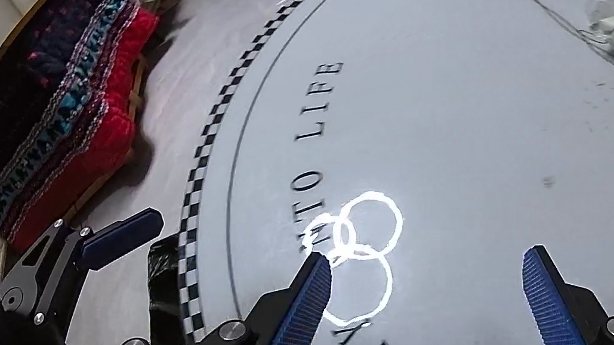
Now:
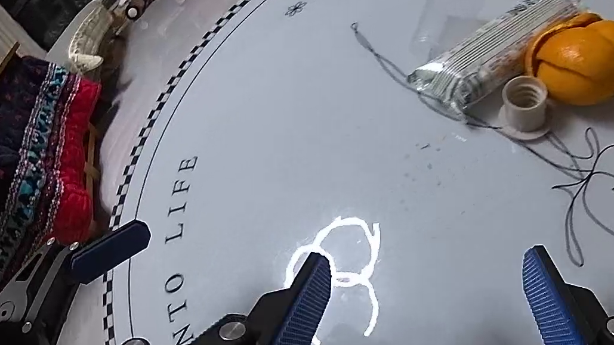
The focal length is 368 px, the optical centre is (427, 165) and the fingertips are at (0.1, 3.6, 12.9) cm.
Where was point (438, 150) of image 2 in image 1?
[612, 88]
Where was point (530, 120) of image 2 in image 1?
out of view
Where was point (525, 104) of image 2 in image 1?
out of view
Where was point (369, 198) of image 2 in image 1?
[555, 118]
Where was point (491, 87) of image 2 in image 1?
out of view
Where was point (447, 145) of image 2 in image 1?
out of view
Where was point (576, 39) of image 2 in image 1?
out of view
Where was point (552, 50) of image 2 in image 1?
out of view
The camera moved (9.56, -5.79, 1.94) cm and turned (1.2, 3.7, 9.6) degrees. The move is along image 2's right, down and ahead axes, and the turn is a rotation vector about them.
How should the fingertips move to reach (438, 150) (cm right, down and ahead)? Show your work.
In image 1: (612, 88)
Lens distortion: too large to triangulate
Estimated depth ≈ 21.6 cm
Right of the camera = (x − centre x) × depth / focal length = (438 − 427) × 21.6 / 368 = 0.6 cm
Down from the camera = (y − centre y) × depth / focal length = (150 − 165) × 21.6 / 368 = -0.9 cm
From the fingertips = (right, down, depth) − fingertips = (0.6, -0.9, 21.6) − (0.1, 3.6, 12.9) = (0.5, -4.5, 8.7) cm
Between the fingers? no
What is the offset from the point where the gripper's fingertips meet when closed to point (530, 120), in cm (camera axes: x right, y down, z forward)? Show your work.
In image 1: out of view, so can't triangulate
Estimated depth ≈ 19.2 cm
Right of the camera = (x − centre x) × depth / focal length = (530 − 427) × 19.2 / 368 = 5.4 cm
Down from the camera = (y − centre y) × depth / focal length = (120 − 165) × 19.2 / 368 = -2.3 cm
From the fingertips = (right, down, depth) − fingertips = (5.4, -2.3, 19.2) − (0.1, 3.6, 12.9) = (5.3, -5.9, 6.3) cm
Between the fingers? no
